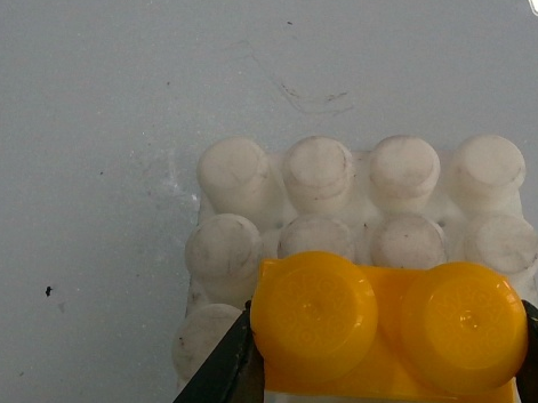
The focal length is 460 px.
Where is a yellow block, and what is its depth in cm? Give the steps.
Position in the image: (342, 329)
Endpoints: (252, 319), (525, 336)
Apparent span = √((525 − 252)² + (336 − 319)²) = 274 px
Physical span ≈ 5.2 cm
Distance from the camera = focal length × physical span ÷ apparent span = 460 × 5.2 ÷ 274 = 8.7 cm
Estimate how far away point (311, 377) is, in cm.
9.0
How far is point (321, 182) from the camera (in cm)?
16.3
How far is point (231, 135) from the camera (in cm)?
20.1
